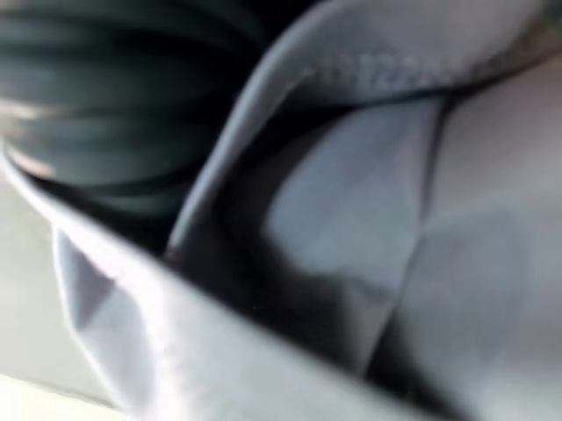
Q1. Estimate how far from the lens pixel (521,233) is. (Unit: mm) Digits only.
A1. 50

Q2. What distance separates pixel (366,219) from the camera in mm? Digits only.
A2. 60

Q3. Is it more than 20 millimeters from the camera to pixel (473,39)?
A3. Yes.

